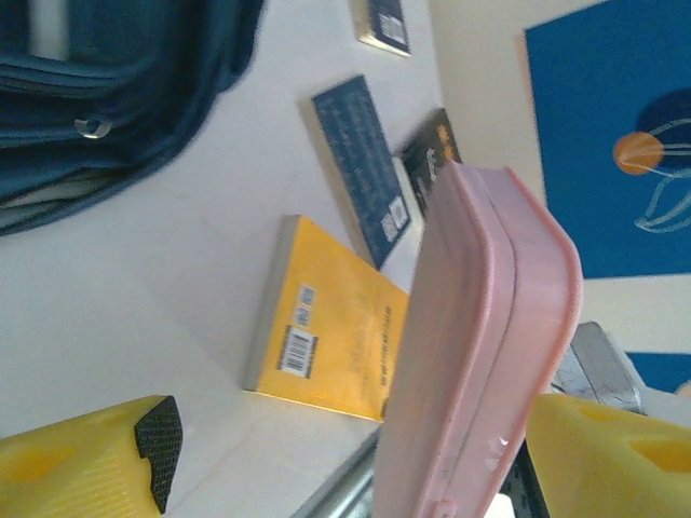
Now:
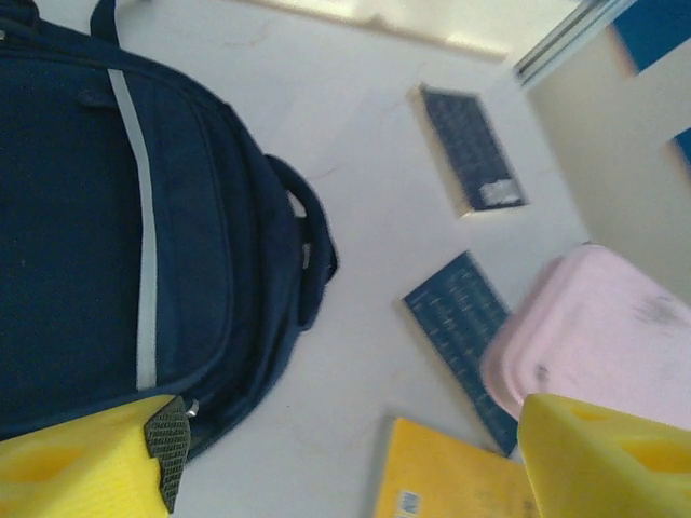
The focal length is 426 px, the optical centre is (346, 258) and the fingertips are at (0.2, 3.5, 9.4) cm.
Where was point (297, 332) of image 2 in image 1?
[226, 84]
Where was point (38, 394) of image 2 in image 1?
out of view
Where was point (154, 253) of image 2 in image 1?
out of view
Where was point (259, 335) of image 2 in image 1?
[193, 58]
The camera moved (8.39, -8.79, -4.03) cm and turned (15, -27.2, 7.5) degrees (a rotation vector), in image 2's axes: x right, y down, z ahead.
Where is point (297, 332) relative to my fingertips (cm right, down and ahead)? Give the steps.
Same point in image 1: (226, 84)
Lens distortion: small
With the camera's turn undone = (226, 84) rotated by (-15, 27.2, -7.5) degrees = (421, 211)
Parallax in x = 421 - 297 = 124 px
Pixels from centre = 421 - 346 = 75 px
Depth = (focal length * move right - pixels from centre * move ahead) / parallax = (426 * 8.39 - 75 * (-4.03)) / 124 = (3574.14 - (-302.25)) / 124 = 3876.39 / 124 = 31.3 cm
Right of the camera = (x - centre x) * depth / focal length = (297 - 346) * 31.3 / 426 = -3.6 cm
Down from the camera = (y - centre y) * depth / focal length = (332 - 258) * 31.3 / 426 = 5.4 cm
Offset = (right, down, depth) - fingertips = (-3.6, 5.4, 31.3) - (0.2, 3.5, 9.4) = (-3.8, 1.9, 21.9) cm
Would closing now pinch that exact spot? no
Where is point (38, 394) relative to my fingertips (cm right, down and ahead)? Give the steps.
Same point in image 1: out of view, so can't triangulate
Depth by eye ~ 22.0 cm
Right of the camera ~ -16.1 cm
Down from the camera ~ 7.1 cm
Offset = (right, down, depth) - fingertips = (-16.1, 7.1, 22.0) - (0.2, 3.5, 9.4) = (-16.3, 3.6, 12.6) cm
Would closing now pinch that exact spot? no
